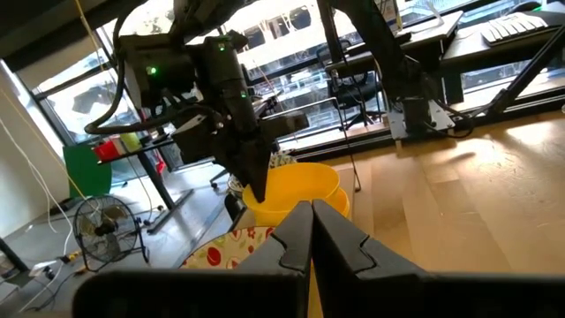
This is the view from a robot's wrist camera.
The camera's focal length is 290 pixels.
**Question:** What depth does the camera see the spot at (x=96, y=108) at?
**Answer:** about 361.7cm

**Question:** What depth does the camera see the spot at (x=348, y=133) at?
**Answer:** about 76.5cm

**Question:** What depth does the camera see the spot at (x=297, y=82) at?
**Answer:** about 305.5cm

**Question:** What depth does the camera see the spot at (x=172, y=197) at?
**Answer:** about 312.4cm

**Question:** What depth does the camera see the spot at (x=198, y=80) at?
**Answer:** about 35.2cm

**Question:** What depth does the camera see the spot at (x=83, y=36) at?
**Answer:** about 323.4cm

